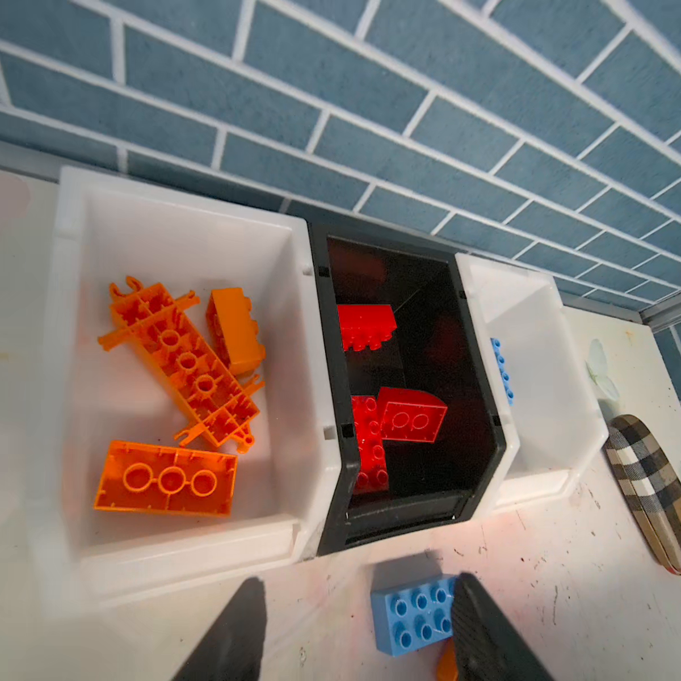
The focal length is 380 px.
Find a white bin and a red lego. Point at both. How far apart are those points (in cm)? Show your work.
White bin: at (198, 244), depth ≈ 22.1 cm
Red lego: at (411, 410), depth ≈ 28.1 cm
Offset in the image plane ≈ 16.3 cm
Depth offset = 28.1 - 22.1 = 6.0 cm
Total distance = sqrt(offset in the image plane^2 + depth offset^2) = sqrt(16.3^2 + 6.0^2) = 17.4 cm
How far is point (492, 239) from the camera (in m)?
0.419
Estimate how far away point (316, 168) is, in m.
0.310
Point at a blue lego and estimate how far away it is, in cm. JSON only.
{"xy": [411, 608], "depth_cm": 24.3}
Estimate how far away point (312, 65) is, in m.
0.241
